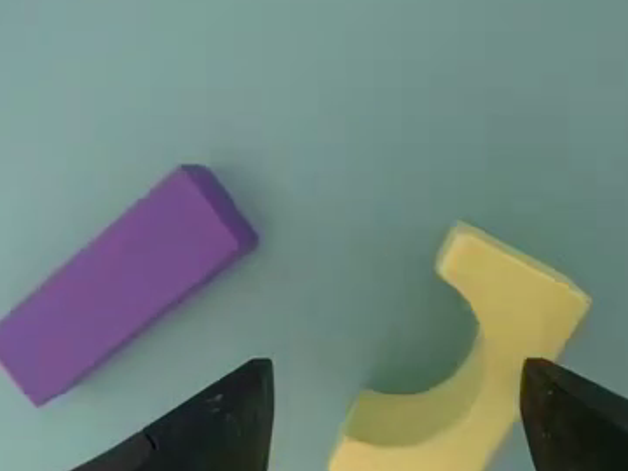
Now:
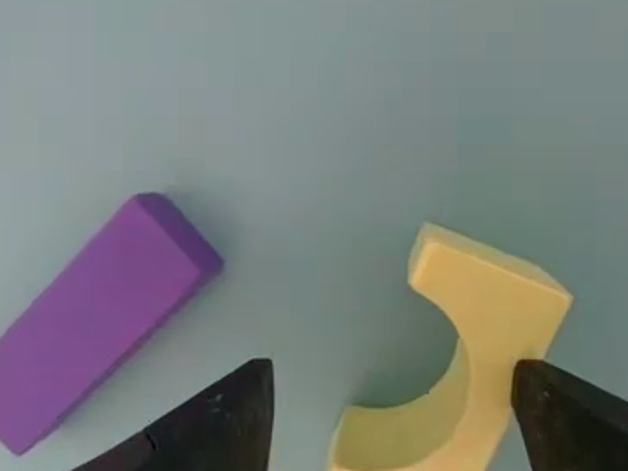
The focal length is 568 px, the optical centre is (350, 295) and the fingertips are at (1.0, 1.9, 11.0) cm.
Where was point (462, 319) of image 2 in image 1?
[483, 312]
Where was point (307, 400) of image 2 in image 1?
[324, 380]
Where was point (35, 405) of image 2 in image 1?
[60, 361]
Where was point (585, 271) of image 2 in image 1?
[600, 271]
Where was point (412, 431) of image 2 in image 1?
[423, 411]
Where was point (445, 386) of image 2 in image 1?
[460, 376]
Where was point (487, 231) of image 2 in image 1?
[511, 231]
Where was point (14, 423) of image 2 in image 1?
[38, 375]
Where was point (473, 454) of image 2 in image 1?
[480, 438]
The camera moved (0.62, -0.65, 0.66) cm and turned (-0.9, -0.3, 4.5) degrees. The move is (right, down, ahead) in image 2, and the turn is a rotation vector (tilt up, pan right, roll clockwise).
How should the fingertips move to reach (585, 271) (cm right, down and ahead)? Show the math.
Match in image 1: (600, 271)
Lens distortion: small
Corrected for the turn = (600, 271) rotated by (0.9, 0.3, -4.5) degrees = (601, 242)
Disparity in y = 242 - 271 = -29 px
Pixels from centre = 242 - 295 = -53 px
Depth = (focal length × move down - pixels from centre × move ahead) / disparity = (568 × (-0.65) - (-53) × 0.66) / (-29) = (-369.2 - (-34.98)) / (-29) = -334.22 / (-29) = 11.5 cm
Right of the camera = (x - centre x) × depth / focal length = (585 - 350) × 11.5 / 568 = 4.8 cm
Down from the camera = (y - centre y) × depth / focal length = (271 - 295) × 11.5 / 568 = -0.5 cm
Offset = (right, down, depth) - fingertips = (4.8, -0.5, 11.5) - (1.0, 1.9, 11.0) = (3.8, -2.4, 0.5) cm
Between the fingers? no
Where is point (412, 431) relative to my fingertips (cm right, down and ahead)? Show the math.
Match in image 1: (423, 411)
Lens distortion: small
Corrected for the turn = (423, 411) rotated by (0.9, 0.3, -4.5) degrees = (434, 396)
Disparity in y = 396 - 431 = -35 px
Pixels from centre = 396 - 295 = 101 px
Depth = (focal length × move down - pixels from centre × move ahead) / disparity = (568 × (-0.65) - 101 × 0.66) / (-35) = (-369.2 - 66.66) / (-35) = -435.86 / (-35) = 12.5 cm
Right of the camera = (x - centre x) × depth / focal length = (412 - 350) × 12.5 / 568 = 1.4 cm
Down from the camera = (y - centre y) × depth / focal length = (431 - 295) × 12.5 / 568 = 3.0 cm
Offset = (right, down, depth) - fingertips = (1.4, 3.0, 12.5) - (1.0, 1.9, 11.0) = (0.4, 1.1, 1.5) cm
Between the fingers? maybe
